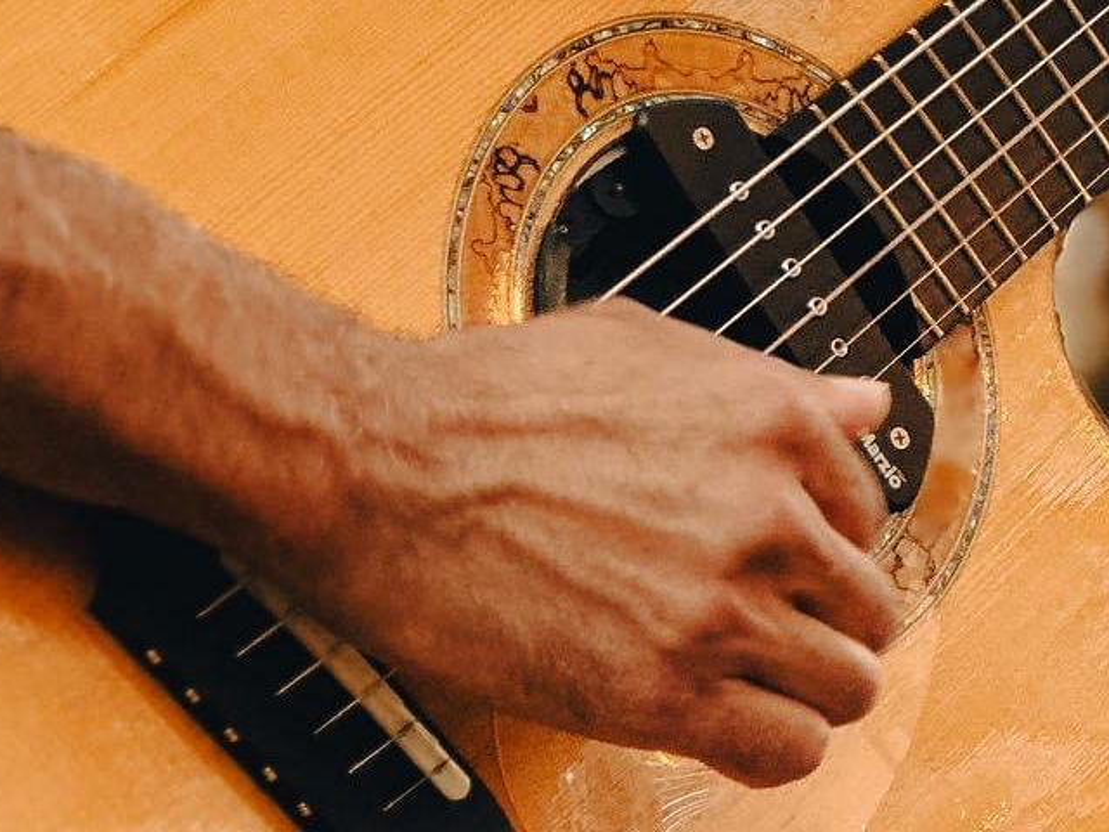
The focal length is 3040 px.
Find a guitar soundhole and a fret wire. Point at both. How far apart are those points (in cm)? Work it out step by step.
Guitar soundhole: at (635, 203), depth ≈ 67.1 cm
Fret wire: at (889, 201), depth ≈ 69.3 cm
Offset across the image ≈ 5.6 cm
Depth offset = 69.3 − 67.1 = 2.2 cm
Straight-line distance = √(offset across the image² + depth offset²) = √(5.6² + 2.2²) = 6.0 cm
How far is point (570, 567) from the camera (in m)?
0.620
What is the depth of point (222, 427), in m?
0.589
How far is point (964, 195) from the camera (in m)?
0.708
